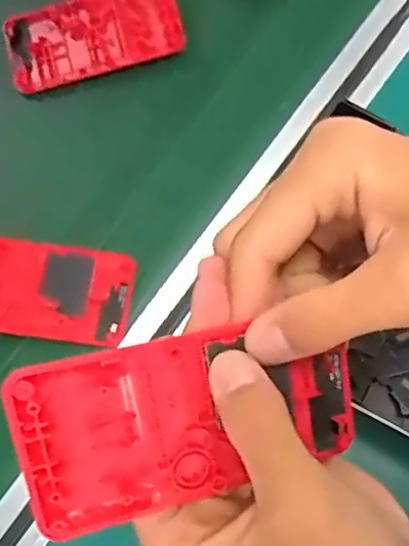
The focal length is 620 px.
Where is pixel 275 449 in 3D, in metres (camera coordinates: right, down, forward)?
(0.023, 0.059, 0.197)

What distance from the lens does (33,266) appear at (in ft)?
1.389

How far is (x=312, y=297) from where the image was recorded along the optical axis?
0.209 meters

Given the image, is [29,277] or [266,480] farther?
[29,277]

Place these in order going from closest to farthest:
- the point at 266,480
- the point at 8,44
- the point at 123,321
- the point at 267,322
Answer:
the point at 266,480 → the point at 267,322 → the point at 123,321 → the point at 8,44

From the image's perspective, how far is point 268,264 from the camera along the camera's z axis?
220 mm

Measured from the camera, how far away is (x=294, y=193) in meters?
0.214

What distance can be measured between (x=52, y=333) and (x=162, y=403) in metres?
0.201

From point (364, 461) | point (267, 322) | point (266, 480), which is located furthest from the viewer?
point (364, 461)

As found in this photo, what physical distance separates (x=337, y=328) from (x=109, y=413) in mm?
85

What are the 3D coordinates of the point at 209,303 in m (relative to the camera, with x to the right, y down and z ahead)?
(0.002, 0.012, 0.222)

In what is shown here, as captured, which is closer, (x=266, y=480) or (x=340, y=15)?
(x=266, y=480)

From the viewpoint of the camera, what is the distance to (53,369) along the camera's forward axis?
20.6 cm

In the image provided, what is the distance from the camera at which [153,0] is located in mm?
480

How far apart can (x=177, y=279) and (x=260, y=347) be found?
202 millimetres

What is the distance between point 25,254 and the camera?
42.8cm

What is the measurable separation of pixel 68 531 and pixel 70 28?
0.380 metres

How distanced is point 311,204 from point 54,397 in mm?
108

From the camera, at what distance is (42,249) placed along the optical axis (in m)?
0.428

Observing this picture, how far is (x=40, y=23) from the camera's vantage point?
1.585ft

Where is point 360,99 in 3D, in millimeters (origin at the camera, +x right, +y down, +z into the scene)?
(131, -141, 526)

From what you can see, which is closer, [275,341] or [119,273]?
[275,341]

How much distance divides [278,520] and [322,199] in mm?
110
